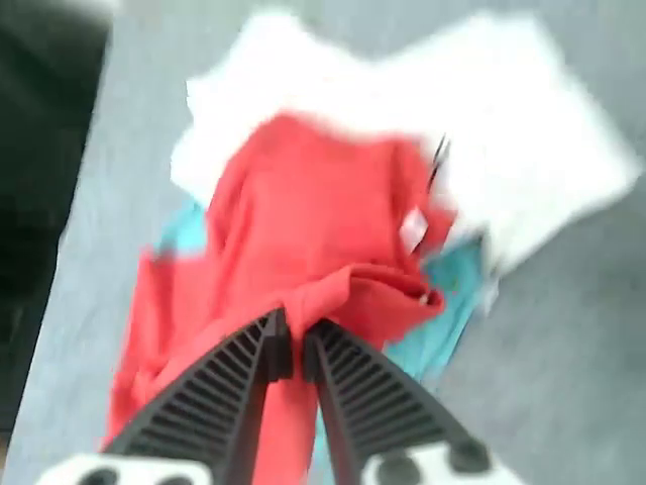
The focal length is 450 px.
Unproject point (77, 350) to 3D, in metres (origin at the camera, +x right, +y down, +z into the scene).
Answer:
(-0.218, 0.093, 0.409)

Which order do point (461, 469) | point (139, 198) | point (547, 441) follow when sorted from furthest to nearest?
point (139, 198)
point (547, 441)
point (461, 469)

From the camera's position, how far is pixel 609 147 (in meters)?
0.263

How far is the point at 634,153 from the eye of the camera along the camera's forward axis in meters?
0.258

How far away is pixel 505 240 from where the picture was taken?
260 millimetres

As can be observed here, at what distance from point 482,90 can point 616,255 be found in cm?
12.3

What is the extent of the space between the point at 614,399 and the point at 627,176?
12.3 centimetres

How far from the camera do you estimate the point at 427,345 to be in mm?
274

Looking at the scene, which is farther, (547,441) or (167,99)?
(167,99)

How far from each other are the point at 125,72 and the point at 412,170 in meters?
0.312

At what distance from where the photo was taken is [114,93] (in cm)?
42.4

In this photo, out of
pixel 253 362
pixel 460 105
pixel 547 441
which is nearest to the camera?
pixel 253 362

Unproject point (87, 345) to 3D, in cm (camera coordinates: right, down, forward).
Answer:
(-20.7, 8.8, 40.5)

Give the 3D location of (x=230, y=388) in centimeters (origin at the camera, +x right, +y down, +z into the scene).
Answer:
(-1.9, 3.0, 9.7)

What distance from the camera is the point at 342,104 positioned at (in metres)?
0.323

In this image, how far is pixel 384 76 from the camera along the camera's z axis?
12.51 inches

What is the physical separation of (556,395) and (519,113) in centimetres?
16.4

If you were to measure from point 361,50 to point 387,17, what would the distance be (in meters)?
0.029

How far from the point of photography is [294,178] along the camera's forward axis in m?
0.245

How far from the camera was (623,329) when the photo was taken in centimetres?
24.2

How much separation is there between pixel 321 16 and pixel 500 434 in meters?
0.318

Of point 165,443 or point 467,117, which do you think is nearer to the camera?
point 165,443

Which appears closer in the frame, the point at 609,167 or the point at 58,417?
the point at 609,167
